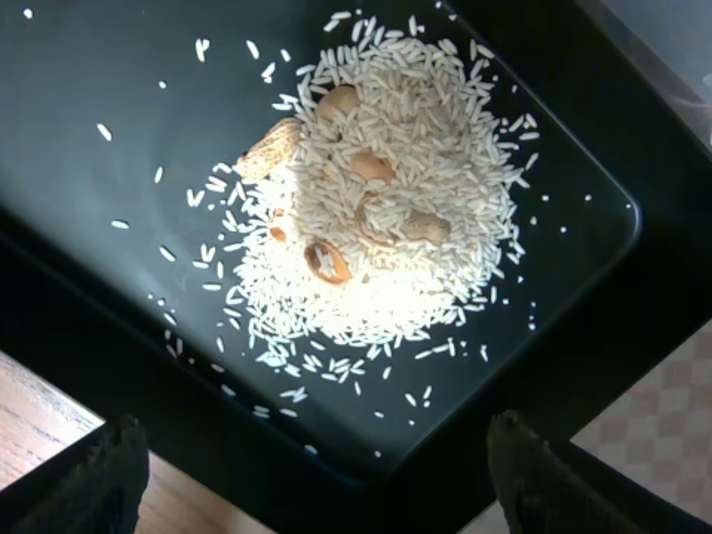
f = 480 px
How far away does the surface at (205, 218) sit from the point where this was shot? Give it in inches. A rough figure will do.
7 in
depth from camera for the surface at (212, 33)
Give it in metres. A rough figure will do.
0.16 m
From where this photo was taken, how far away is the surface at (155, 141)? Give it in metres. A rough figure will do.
0.17 m
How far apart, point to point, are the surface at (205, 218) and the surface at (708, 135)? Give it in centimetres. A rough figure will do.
18 cm
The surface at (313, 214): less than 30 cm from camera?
Yes
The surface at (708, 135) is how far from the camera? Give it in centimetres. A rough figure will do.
18 cm
